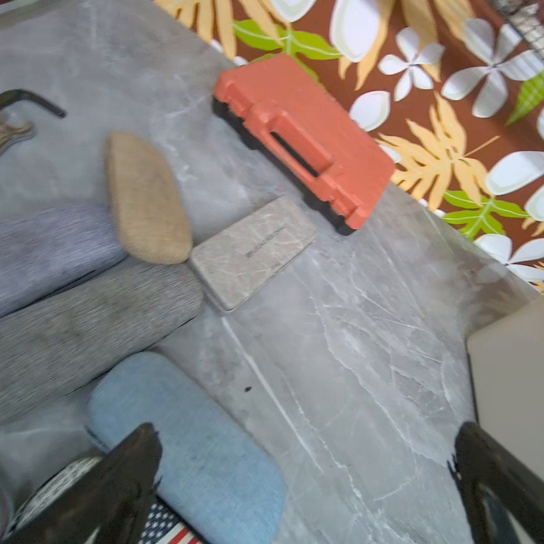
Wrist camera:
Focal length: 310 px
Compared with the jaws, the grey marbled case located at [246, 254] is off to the left.
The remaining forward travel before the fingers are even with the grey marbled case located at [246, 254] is 225 millimetres.
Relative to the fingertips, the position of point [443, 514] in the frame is lower.
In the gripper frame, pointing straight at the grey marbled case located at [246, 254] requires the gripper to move down.
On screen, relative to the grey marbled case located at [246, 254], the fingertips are lower.
